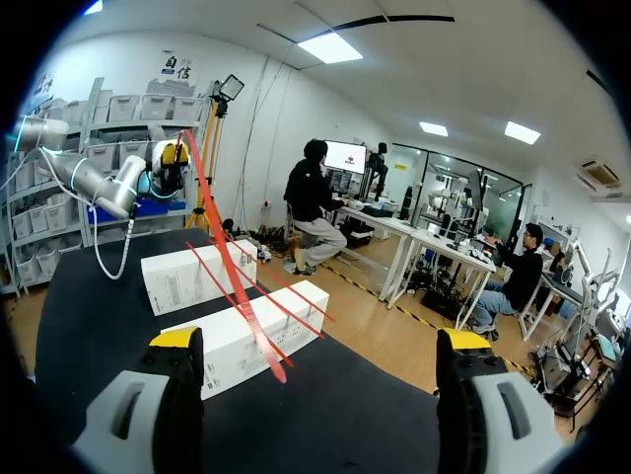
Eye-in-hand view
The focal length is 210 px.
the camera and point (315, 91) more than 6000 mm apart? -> no
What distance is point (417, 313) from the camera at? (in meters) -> around 1.812 m
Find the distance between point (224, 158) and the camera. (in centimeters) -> around 222.1 cm
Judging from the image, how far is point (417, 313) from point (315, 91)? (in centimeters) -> around 352.0 cm
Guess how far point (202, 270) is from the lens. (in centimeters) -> around 38.6 cm
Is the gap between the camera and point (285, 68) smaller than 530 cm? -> yes
